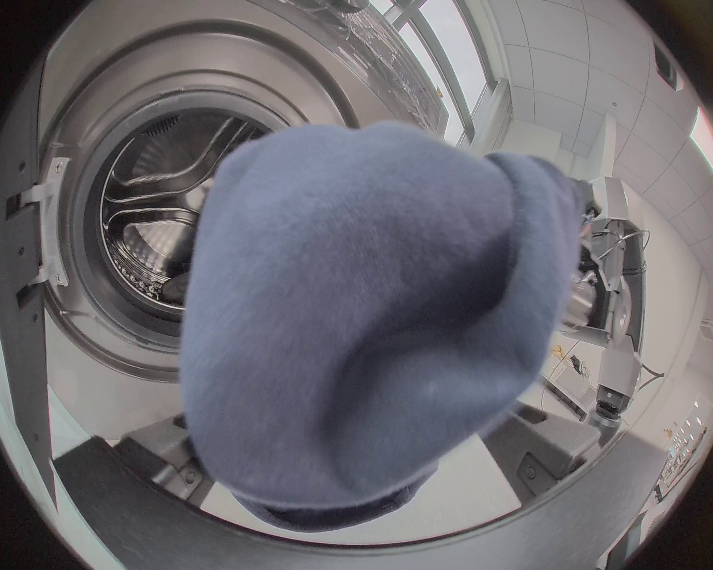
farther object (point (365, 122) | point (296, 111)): point (365, 122)
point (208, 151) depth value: 28.8 cm
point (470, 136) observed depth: 153.8 cm
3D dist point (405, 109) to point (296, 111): 16.3 cm
